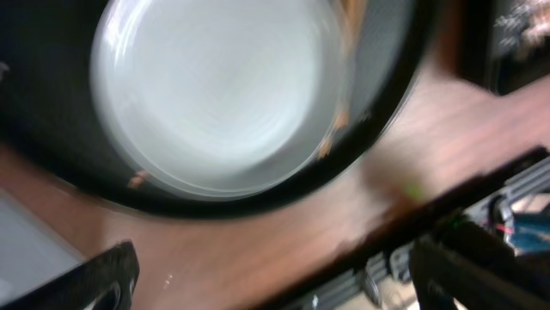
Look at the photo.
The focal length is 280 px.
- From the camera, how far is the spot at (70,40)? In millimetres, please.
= 182
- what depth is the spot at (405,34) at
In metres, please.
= 0.258
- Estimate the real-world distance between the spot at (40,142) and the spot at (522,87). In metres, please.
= 0.440
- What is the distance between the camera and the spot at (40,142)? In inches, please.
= 7.7
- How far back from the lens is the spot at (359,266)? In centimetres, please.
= 36.4
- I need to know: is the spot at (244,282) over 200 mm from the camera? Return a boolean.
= true
